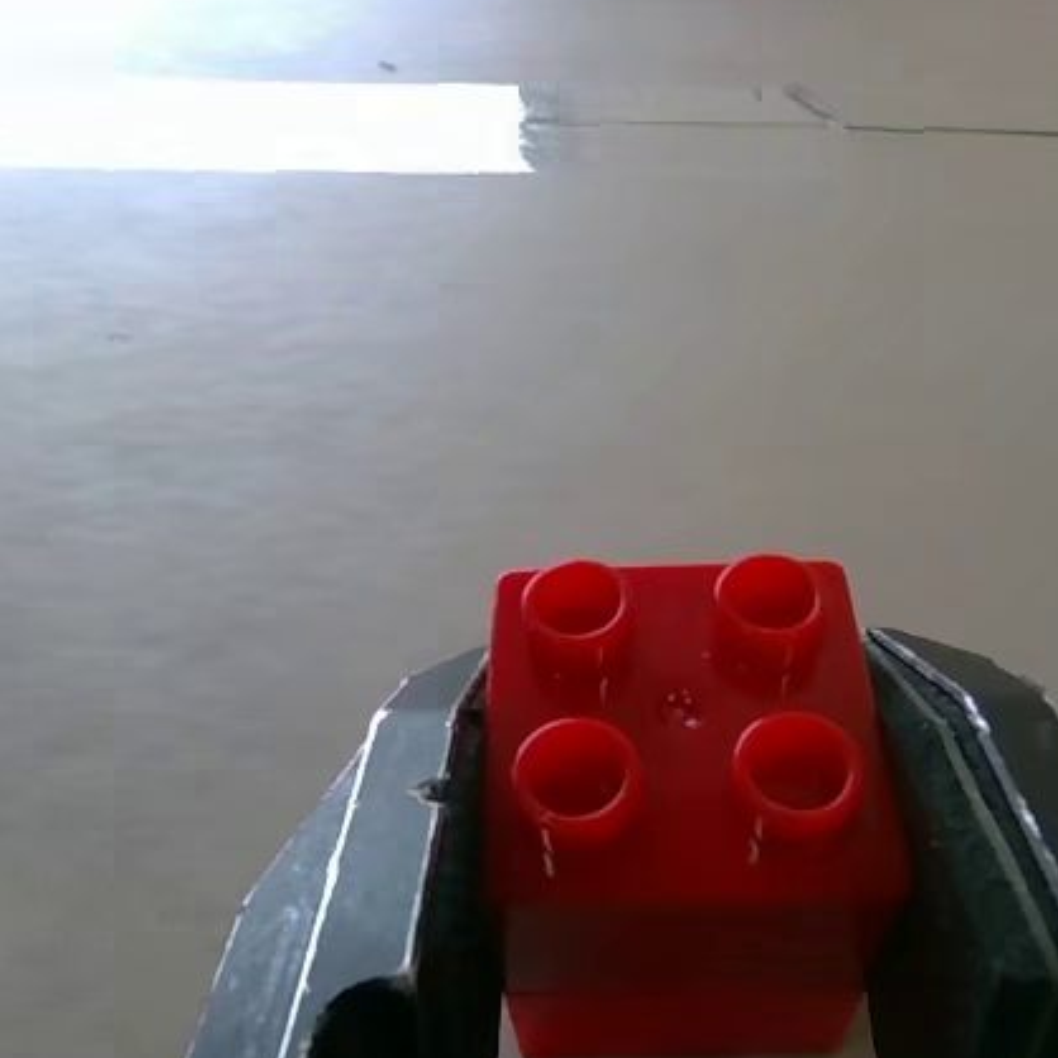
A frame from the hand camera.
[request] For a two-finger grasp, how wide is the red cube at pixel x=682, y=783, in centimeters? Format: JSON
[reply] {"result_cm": 3.0}
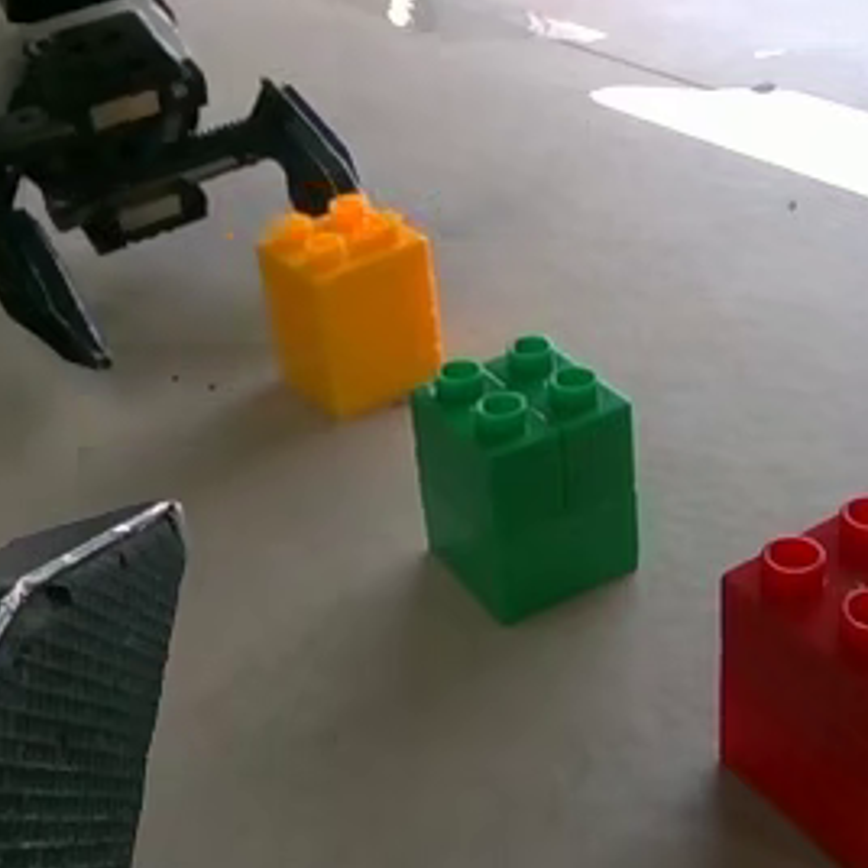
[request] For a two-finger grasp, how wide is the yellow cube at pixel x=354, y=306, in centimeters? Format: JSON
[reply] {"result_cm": 4.1}
